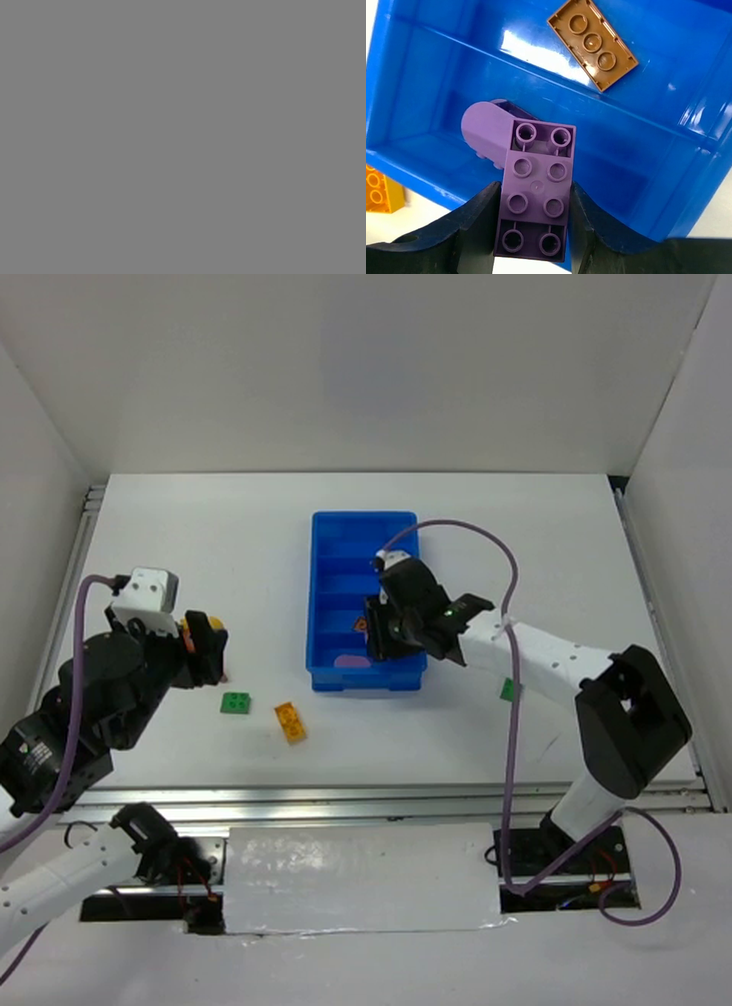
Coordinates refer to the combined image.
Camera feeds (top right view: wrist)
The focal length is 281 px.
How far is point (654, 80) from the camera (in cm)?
19.7
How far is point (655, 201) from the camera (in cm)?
17.7
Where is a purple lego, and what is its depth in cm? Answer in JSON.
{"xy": [535, 190], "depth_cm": 12.6}
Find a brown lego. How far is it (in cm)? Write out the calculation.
Position in the image: (593, 40)
Endpoints: (564, 4), (620, 77)
Size in the image = √((620 - 564)² + (77 - 4)²) = 92 px
True size ≈ 6.3 cm
Distance = focal length × true size / size in the image = 281 × 6.3 / 92 = 19.2 cm
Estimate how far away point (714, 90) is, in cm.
16.1
